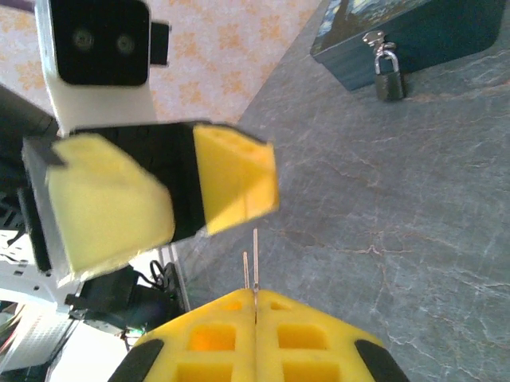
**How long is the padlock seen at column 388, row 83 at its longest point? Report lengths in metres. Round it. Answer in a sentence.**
The span of the padlock seen at column 388, row 83 along its longest direction is 0.05 m.

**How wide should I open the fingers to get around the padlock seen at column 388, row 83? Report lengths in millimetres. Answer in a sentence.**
In reality, the padlock seen at column 388, row 83 is 25 mm wide.

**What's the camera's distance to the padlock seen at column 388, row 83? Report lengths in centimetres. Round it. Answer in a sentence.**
In camera coordinates, the padlock seen at column 388, row 83 has a depth of 33 cm.

